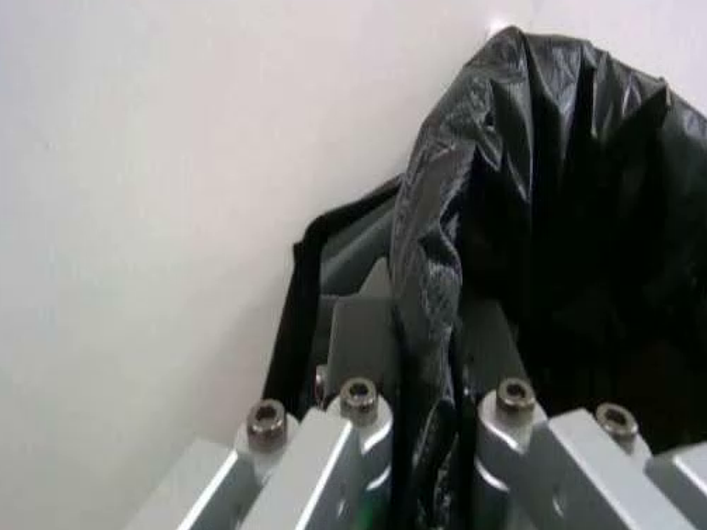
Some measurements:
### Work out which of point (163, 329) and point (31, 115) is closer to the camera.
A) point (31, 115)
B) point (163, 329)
A)

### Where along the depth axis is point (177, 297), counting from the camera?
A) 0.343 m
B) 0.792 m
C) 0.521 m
A)

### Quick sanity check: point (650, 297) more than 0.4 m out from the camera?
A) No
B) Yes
A)

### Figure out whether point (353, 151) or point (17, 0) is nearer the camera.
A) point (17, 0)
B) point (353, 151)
A)

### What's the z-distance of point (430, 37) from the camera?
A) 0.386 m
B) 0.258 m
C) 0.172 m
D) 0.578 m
A)

